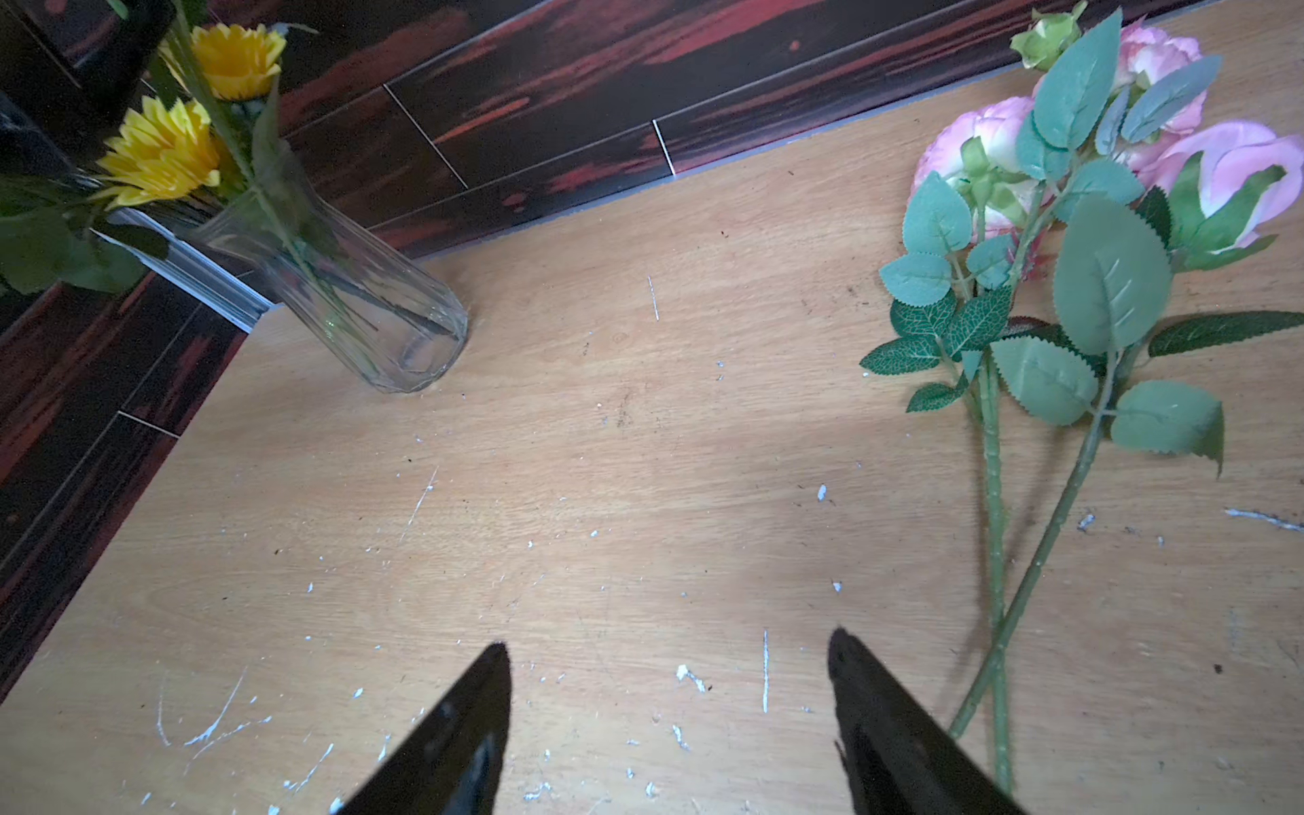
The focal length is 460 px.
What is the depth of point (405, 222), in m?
0.542
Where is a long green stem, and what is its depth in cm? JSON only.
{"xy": [993, 660], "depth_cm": 18.4}
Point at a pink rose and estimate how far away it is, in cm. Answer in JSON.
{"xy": [993, 123], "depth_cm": 26.2}
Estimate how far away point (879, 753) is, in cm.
7.2
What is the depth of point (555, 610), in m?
0.269
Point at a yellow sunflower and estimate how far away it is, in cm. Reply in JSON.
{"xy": [165, 157], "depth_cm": 27.0}
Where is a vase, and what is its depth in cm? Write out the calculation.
Position in the image: (373, 307)
Opposite edges: (302, 321), (376, 237)
Apparent size = √((376 - 302)² + (321 - 237)²) = 112 px
Actual size ≈ 8.3 cm
Distance = focal length × actual size / apparent size = 460 × 8.3 / 112 = 34.1 cm
